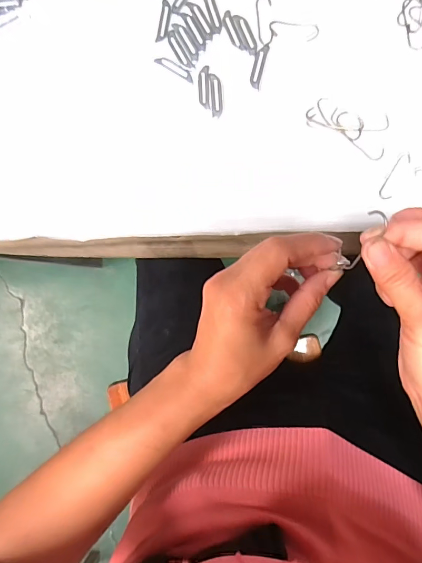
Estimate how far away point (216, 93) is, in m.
0.33
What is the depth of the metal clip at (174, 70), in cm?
33.7
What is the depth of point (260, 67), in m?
0.33
